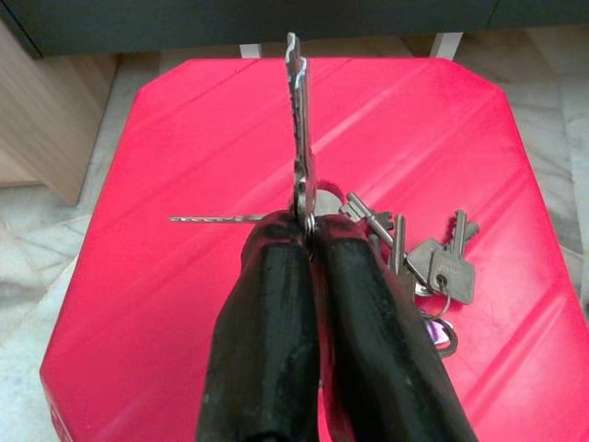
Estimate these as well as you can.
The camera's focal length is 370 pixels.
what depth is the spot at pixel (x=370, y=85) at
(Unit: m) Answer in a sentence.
In camera coordinates, the spot at pixel (x=370, y=85) has a depth of 0.251 m.
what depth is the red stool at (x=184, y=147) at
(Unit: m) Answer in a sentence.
In camera coordinates, the red stool at (x=184, y=147) has a depth of 0.237 m.
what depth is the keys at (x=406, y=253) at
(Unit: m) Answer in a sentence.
In camera coordinates, the keys at (x=406, y=253) has a depth of 0.187 m.
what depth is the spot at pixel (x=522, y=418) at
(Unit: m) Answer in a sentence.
In camera coordinates, the spot at pixel (x=522, y=418) has a depth of 0.150 m.
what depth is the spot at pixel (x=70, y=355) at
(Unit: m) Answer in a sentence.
In camera coordinates, the spot at pixel (x=70, y=355) has a depth of 0.180 m.
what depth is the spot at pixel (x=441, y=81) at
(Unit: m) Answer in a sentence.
In camera coordinates, the spot at pixel (x=441, y=81) has a depth of 0.252 m.
